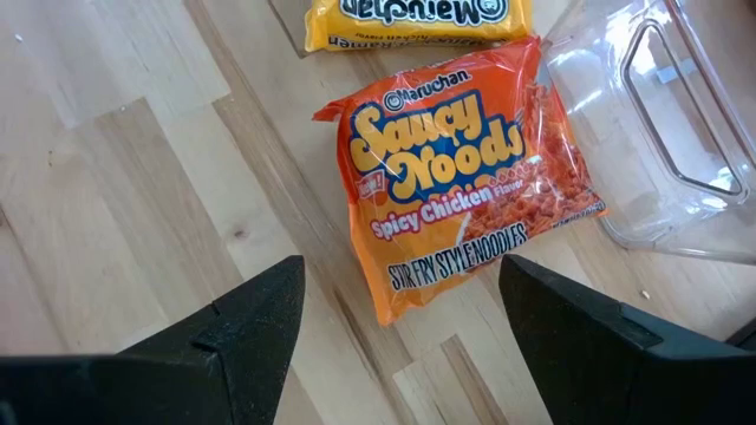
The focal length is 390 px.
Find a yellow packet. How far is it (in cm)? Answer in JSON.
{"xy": [350, 24], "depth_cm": 20.3}
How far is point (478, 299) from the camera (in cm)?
22.3
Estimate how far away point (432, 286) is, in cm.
19.3
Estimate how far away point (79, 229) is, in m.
0.202
